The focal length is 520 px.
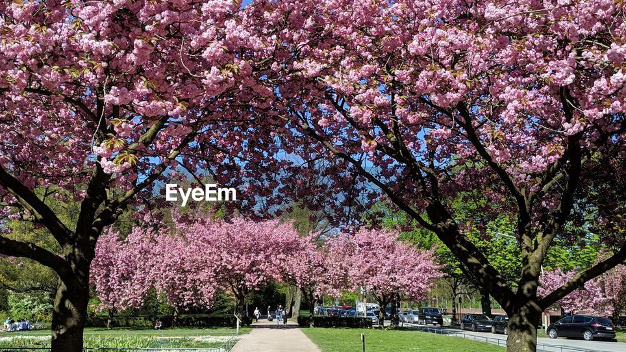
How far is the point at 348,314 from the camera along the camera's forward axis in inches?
2211

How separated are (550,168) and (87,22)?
7725 mm

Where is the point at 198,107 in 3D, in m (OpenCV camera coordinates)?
(-1.80, -1.07, 8.01)

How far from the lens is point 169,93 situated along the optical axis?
21.4 ft

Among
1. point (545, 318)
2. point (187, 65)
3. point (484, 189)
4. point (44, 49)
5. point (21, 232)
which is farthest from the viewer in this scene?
point (545, 318)

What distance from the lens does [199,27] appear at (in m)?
6.62

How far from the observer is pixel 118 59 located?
5890 mm

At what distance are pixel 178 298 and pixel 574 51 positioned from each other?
109ft

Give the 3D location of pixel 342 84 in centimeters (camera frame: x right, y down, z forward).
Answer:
(40, -128, 730)

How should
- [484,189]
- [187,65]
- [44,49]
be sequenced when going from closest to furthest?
[44,49], [187,65], [484,189]

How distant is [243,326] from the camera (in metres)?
36.0

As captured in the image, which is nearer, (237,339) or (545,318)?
(237,339)

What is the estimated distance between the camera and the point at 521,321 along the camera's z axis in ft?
26.6

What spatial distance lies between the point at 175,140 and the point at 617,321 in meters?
44.0

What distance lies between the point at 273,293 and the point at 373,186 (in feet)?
136

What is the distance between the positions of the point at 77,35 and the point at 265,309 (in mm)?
51026

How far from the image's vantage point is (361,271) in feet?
122

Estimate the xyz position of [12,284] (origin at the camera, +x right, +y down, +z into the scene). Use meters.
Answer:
(-18.43, 6.65, 30.11)

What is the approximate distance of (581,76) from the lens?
24.5 feet

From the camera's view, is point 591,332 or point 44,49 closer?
point 44,49

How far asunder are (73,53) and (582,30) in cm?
618

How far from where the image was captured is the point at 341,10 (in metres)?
8.04
